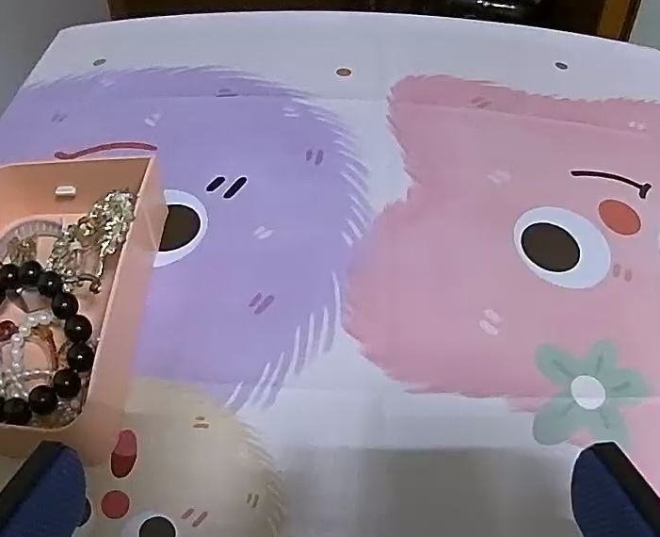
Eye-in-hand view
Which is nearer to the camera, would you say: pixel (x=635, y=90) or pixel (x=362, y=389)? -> pixel (x=362, y=389)
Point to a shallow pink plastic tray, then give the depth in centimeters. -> (x=126, y=305), 28.8 centimeters
